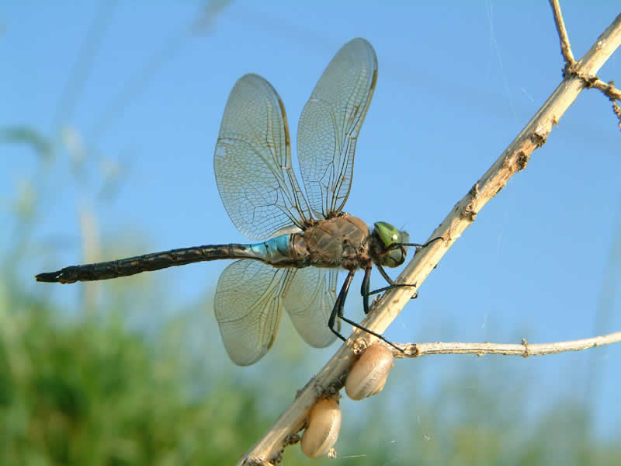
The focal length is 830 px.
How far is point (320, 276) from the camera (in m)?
0.202
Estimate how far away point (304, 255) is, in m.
0.192
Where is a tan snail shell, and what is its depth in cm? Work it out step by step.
Position in the image: (321, 429)
Edges: (311, 457), (331, 399)
Span in pixels = √((331 − 311)² + (457 − 399)²) = 61 px
Actual span ≈ 1.0 cm
Distance from the camera = focal length × actual span ÷ span in pixels = 830 × 1.0 ÷ 61 = 13.6 cm
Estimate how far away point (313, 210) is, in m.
0.195
